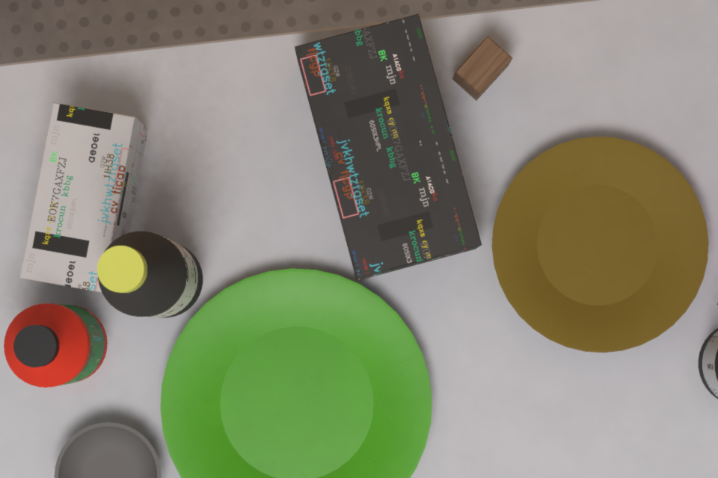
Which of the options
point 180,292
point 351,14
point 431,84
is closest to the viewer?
point 180,292

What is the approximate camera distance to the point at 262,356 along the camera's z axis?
1.22 meters

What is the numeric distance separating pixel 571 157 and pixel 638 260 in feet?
0.32

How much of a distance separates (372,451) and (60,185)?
12.35 inches

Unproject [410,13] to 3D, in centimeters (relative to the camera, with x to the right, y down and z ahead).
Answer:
(6.3, -27.4, 189.3)

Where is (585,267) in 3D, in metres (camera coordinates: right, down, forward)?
(0.178, 0.023, 1.226)

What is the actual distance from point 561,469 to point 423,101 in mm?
308

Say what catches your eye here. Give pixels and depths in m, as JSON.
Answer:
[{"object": "block", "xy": [482, 68], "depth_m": 1.200}, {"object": "bottle", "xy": [54, 344], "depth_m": 1.098}]

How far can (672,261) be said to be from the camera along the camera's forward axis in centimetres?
122.1

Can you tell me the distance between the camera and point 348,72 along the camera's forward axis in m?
1.17

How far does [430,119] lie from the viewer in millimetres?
1169

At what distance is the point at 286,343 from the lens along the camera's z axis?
122.3 centimetres

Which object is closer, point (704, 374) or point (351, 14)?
point (704, 374)

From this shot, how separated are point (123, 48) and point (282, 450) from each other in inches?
31.98

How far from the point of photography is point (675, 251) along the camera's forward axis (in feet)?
4.00

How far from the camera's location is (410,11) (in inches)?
74.53

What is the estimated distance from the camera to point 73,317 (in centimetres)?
113.6
